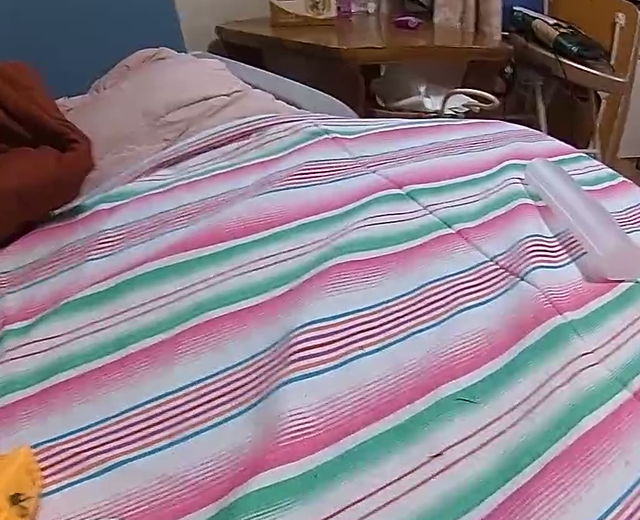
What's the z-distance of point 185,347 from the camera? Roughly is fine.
26 centimeters.

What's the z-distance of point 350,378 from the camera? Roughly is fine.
25 centimeters.

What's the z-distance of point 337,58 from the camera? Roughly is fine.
85 centimeters.

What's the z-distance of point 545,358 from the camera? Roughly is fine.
26 centimeters.

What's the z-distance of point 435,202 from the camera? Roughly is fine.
41 centimeters.

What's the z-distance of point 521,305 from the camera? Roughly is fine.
30 centimeters.

